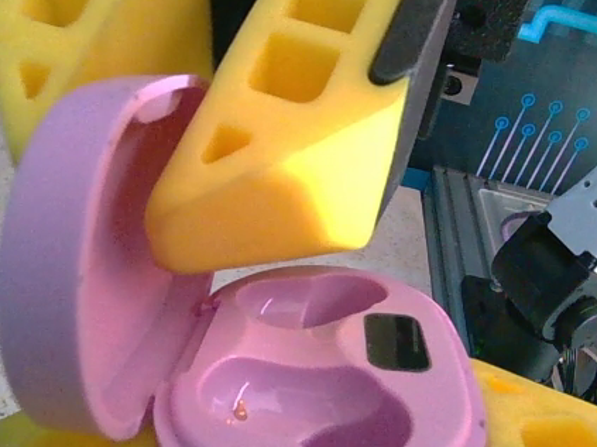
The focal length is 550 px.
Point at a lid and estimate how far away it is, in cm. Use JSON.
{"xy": [82, 239], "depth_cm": 4.5}
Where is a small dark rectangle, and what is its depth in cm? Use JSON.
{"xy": [395, 344], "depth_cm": 7.2}
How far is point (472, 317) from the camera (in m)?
0.525
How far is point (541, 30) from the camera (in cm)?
64.0
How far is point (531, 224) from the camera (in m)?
0.419
